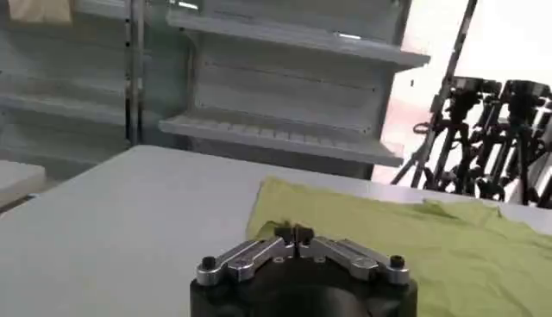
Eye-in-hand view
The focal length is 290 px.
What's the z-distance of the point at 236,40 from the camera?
127.3 centimeters
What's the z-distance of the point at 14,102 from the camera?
101.4 centimeters
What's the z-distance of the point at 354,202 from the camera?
46.0 centimeters
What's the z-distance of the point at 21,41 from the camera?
129.4 centimeters
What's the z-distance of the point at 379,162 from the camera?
104.7 centimeters
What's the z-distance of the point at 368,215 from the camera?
42.4 centimeters
